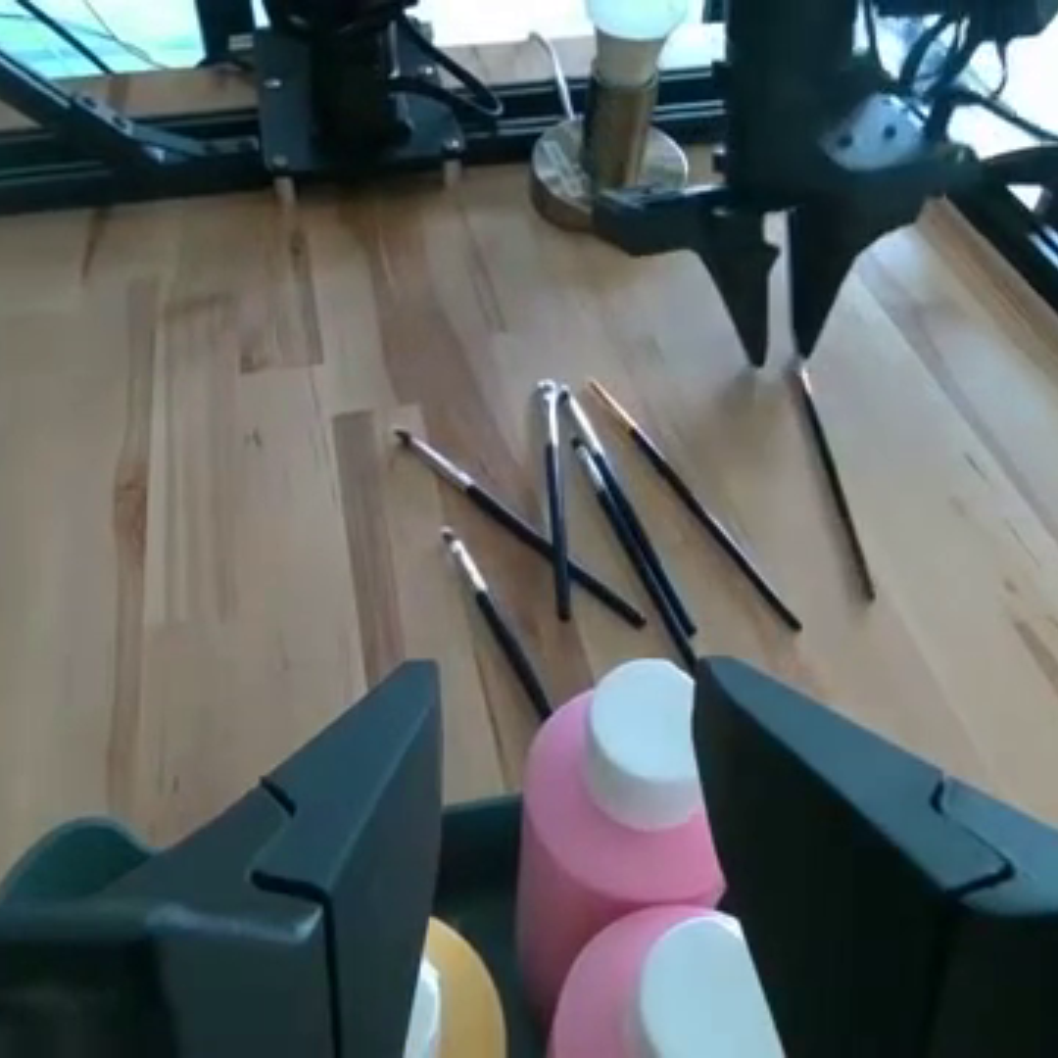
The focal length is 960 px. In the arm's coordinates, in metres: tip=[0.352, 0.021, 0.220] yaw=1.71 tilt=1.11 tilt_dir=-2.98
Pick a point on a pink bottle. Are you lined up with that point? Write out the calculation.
Pink bottle: at (615, 833)
Where the gripper would land if it went straight down: (572, 965)
Offset right in the picture ≈ 0.009 m
Offset up in the picture ≈ 0.022 m
Picture right, in the arm's axes = (cos(yaw), sin(yaw)) = (cos(1.71), sin(1.71)) = (-0.139, 0.990)
Picture up, in the arm's axes = (-sin(yaw), cos(yaw)) = (-0.990, -0.139)
Move = offset right · picture right + offset up · picture up = 0.009 · (-0.139, 0.990) + 0.022 · (-0.990, -0.139) = (-0.023, 0.006) m
New position = tip + move = (0.352, 0.021) + (-0.023, 0.006) = (0.329, 0.027) m
Distance to move = √((-0.023)² + 0.006²) = 0.024 m
Lined up (within 0.02 m)? 0.024 ≥ 0.02, so no
